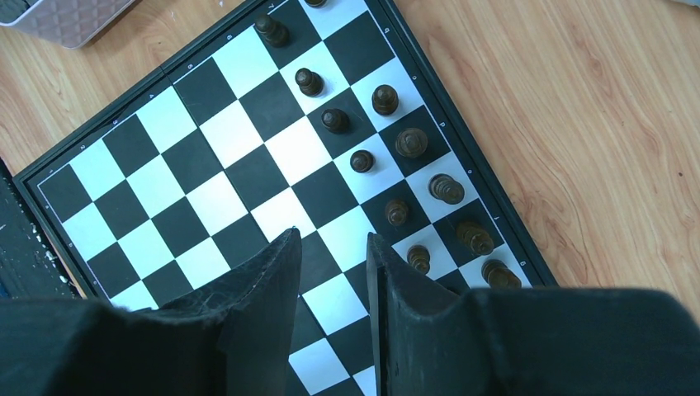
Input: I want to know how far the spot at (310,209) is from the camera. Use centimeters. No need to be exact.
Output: 25cm.
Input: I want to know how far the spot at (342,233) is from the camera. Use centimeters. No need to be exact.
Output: 25cm.
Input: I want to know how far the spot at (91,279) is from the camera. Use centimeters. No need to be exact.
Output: 28cm.
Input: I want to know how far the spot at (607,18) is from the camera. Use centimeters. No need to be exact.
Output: 23cm.
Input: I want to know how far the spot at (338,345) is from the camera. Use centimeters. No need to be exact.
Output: 26cm.
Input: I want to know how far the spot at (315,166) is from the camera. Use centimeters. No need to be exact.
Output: 24cm.
